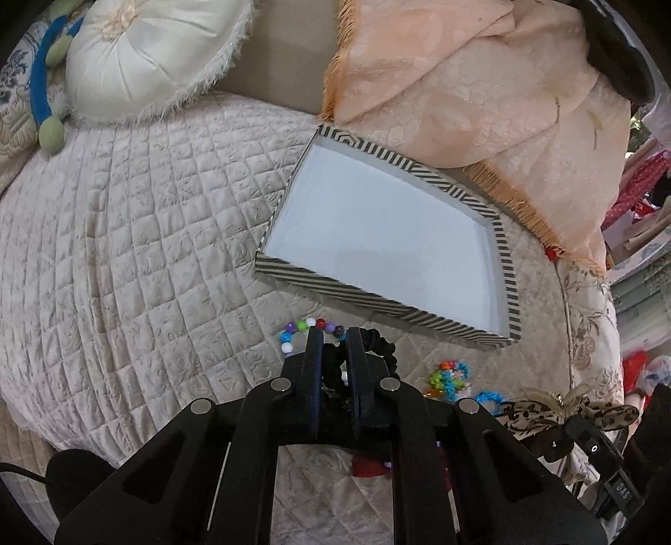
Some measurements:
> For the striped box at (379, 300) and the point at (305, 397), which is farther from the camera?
The striped box at (379, 300) is farther.
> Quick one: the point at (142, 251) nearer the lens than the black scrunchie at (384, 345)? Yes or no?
No
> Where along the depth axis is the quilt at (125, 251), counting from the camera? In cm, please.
Roughly 20 centimeters from the viewpoint.
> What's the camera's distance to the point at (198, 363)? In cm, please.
Approximately 18 centimeters.
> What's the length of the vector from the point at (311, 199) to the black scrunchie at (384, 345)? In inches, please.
Around 8 inches, point to point.
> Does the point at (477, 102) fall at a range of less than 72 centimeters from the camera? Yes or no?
Yes
